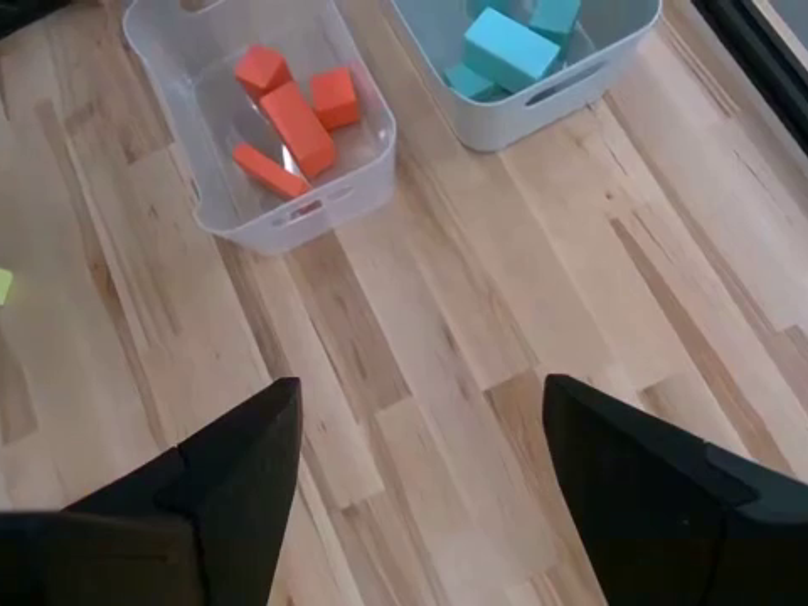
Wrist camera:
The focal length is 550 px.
Guess the length of the red-orange rectangular block at pixel x=308, y=142. (Unit: millimeters)
67 mm
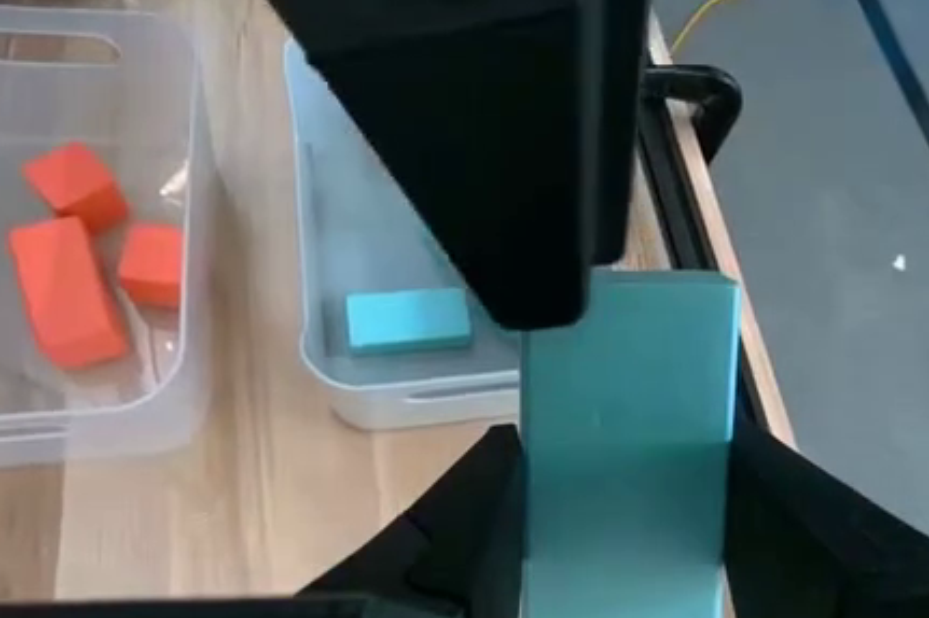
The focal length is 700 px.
Guess the length of the long red block at pixel x=72, y=309. (Unit: millimeters)
68 mm
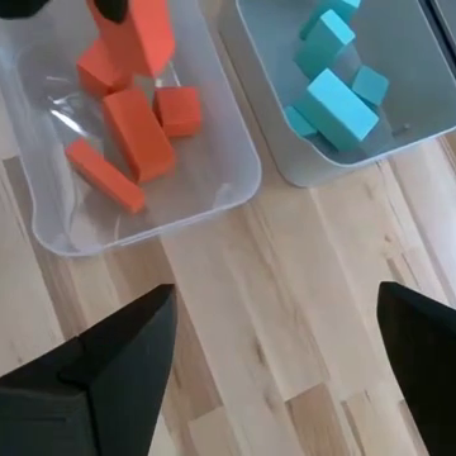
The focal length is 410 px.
Guess the length of the cyan block at pixel x=329, y=107. (Unit: millimeters)
60 mm
